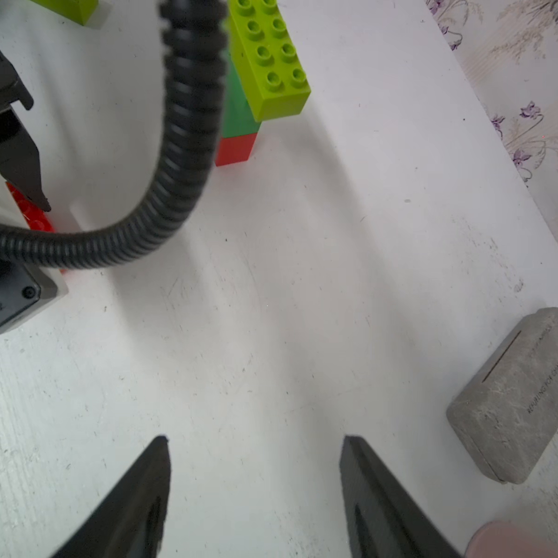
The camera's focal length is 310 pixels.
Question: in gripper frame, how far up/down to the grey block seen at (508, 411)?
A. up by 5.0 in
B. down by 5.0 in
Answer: B.

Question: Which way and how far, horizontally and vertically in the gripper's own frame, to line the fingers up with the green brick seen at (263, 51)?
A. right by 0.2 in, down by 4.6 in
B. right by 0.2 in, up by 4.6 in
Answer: B.

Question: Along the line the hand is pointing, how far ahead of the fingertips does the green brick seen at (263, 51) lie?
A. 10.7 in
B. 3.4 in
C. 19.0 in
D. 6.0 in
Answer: D.

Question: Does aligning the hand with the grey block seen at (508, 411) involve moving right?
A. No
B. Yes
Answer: B.

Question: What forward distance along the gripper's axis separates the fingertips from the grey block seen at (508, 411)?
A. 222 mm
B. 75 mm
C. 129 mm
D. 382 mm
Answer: C.

